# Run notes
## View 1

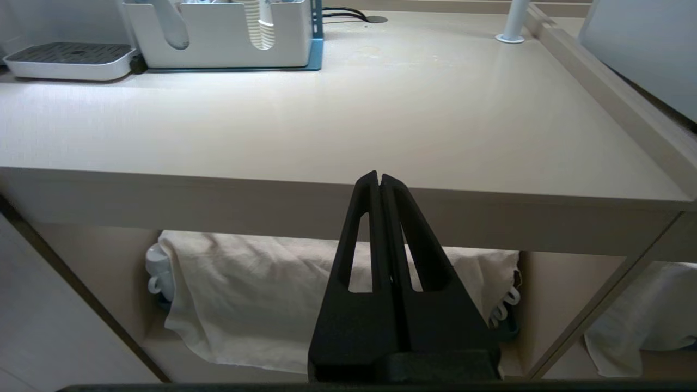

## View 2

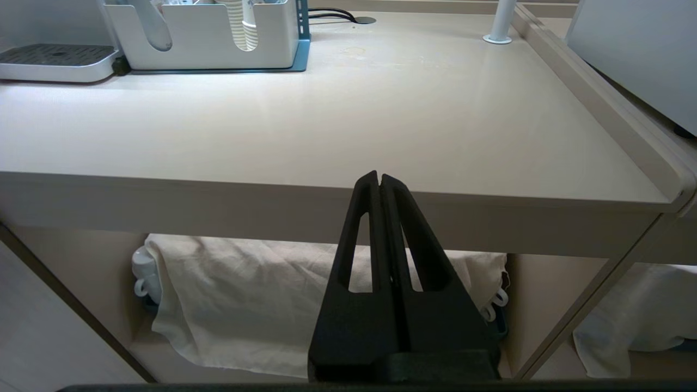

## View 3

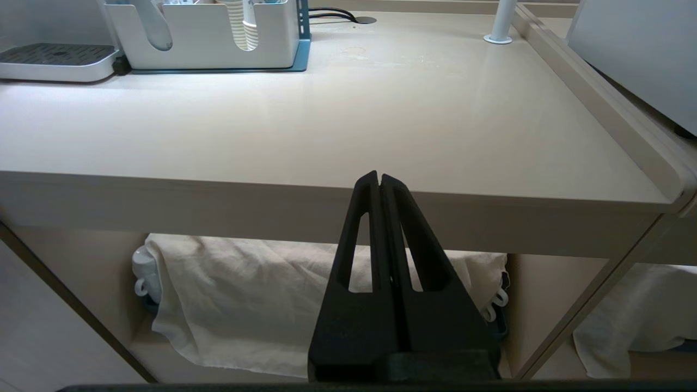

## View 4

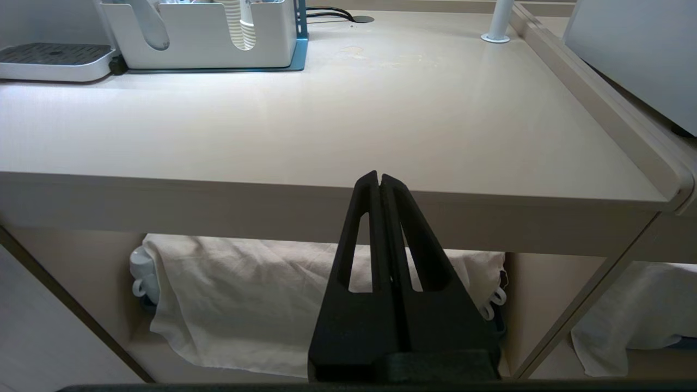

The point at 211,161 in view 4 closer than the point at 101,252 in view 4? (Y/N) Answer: Y
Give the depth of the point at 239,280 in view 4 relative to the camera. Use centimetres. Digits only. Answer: 72.6
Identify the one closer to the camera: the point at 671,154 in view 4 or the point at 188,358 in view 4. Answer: point at 671,154 in view 4
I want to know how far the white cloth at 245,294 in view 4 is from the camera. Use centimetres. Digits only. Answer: 73.8
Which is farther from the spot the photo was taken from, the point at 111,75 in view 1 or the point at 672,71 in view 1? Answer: point at 111,75 in view 1
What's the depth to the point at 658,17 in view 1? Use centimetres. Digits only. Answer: 50.2
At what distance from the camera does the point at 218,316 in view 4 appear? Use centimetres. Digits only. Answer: 75.9
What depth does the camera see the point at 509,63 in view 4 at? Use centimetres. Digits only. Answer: 63.2
